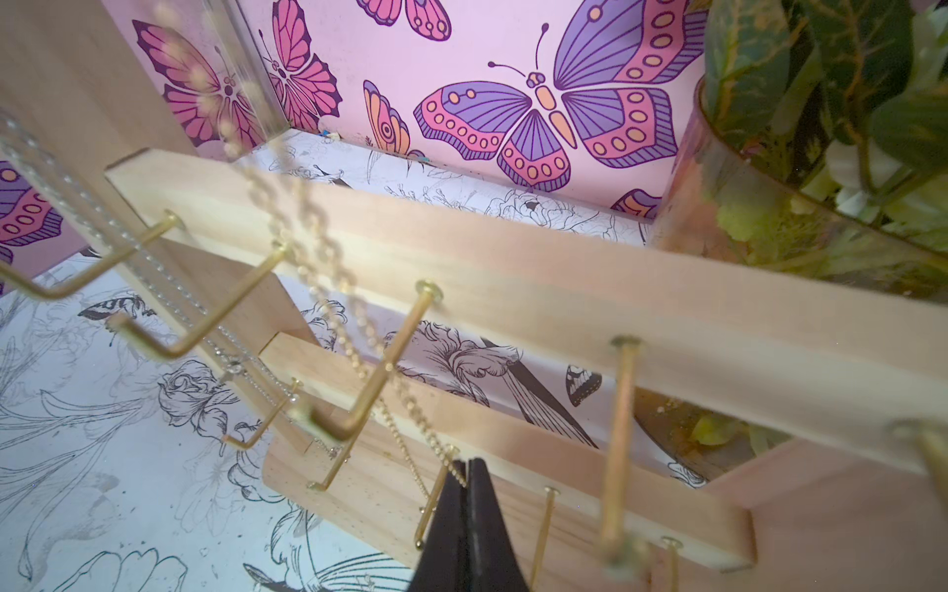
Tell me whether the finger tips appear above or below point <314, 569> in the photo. Above
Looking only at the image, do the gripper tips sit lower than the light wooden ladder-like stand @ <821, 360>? Yes
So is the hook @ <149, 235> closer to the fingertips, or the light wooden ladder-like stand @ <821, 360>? The light wooden ladder-like stand
